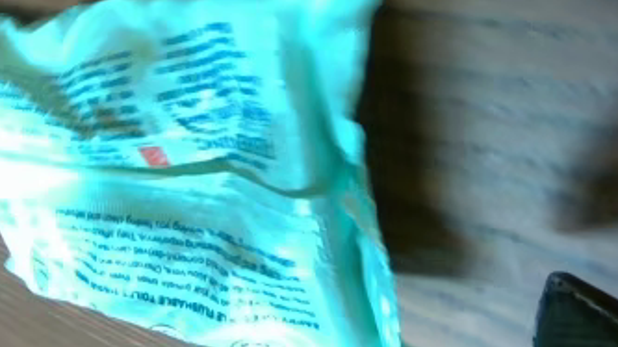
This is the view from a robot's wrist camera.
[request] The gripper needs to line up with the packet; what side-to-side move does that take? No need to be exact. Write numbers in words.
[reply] Left: nineteen millimetres
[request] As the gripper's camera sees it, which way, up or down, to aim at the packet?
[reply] Up
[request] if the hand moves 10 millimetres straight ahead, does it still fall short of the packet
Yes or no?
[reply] Yes
